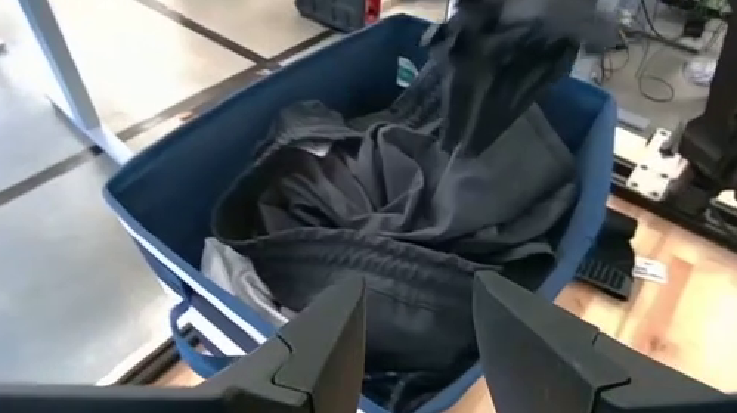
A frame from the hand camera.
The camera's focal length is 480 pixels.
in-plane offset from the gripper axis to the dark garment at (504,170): Right by 8.8 cm, down by 3.8 cm
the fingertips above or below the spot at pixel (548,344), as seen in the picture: Above
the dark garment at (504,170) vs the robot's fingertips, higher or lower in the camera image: Higher
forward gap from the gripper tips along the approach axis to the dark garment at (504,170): 24.9 cm
